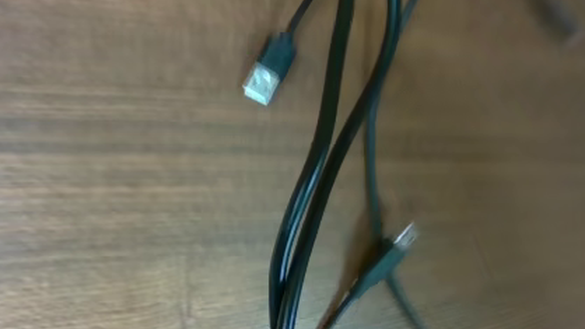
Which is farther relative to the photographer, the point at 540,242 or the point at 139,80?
the point at 540,242

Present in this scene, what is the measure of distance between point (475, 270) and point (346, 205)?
108mm

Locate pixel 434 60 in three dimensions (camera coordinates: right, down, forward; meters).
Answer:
(0.080, -0.058, 0.260)

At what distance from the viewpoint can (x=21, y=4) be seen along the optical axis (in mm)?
168

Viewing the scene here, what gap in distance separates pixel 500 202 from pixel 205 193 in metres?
0.193

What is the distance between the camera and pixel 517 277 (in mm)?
300

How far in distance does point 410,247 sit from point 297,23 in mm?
136

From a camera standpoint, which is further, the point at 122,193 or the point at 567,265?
the point at 567,265

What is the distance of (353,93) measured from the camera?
23.6 centimetres

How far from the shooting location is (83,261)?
18.0 cm

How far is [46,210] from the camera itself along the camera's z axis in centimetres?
17.3

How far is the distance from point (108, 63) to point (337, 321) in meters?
0.166

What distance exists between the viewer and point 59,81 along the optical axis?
17.5cm

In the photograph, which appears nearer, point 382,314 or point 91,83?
point 91,83

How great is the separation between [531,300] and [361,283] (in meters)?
0.148

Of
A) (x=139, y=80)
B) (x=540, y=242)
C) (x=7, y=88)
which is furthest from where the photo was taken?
(x=540, y=242)

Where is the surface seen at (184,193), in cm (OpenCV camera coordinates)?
(-4.7, 1.3, 19.7)

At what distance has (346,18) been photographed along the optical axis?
22.8 cm

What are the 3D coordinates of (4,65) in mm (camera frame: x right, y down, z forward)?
(-106, -36, 166)

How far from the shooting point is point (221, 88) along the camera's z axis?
20.4 centimetres

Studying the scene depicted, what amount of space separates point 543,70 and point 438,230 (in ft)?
0.436

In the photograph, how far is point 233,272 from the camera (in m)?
0.209

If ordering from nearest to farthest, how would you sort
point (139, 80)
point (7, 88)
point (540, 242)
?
point (7, 88), point (139, 80), point (540, 242)
